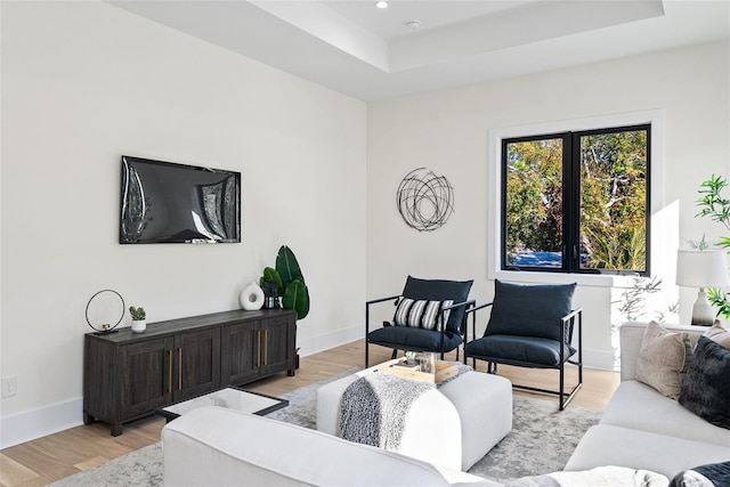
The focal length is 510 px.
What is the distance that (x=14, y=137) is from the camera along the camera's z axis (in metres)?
3.11

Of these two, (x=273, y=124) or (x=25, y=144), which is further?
(x=273, y=124)

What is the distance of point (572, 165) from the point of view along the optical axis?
5035 mm

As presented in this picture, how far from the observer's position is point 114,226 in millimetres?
3650

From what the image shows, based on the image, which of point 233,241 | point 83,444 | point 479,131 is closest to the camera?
point 83,444

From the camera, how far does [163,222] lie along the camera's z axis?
3.94 m

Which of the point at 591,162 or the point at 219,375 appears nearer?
the point at 219,375

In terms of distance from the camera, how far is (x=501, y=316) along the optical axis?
13.7 feet

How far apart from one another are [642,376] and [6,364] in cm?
369

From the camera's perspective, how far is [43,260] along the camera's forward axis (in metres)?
3.25

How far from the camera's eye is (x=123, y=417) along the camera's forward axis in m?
3.24

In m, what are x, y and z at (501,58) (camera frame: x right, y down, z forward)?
(1.25, -1.69, 4.69)

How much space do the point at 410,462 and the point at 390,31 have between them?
461 cm

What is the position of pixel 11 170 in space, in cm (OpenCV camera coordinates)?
(-213, -44, 310)

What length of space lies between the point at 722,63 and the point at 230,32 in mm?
4052

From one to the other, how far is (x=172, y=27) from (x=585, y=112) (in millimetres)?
3736

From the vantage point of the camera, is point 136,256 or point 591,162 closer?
point 136,256

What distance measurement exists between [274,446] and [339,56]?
4.19m

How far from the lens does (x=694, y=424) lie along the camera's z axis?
7.23 ft

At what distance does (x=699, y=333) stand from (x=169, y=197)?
365cm

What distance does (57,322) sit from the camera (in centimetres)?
333

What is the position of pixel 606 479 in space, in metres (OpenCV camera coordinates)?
(0.77, 0.75, 1.63)

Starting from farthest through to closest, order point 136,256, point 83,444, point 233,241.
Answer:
point 233,241, point 136,256, point 83,444
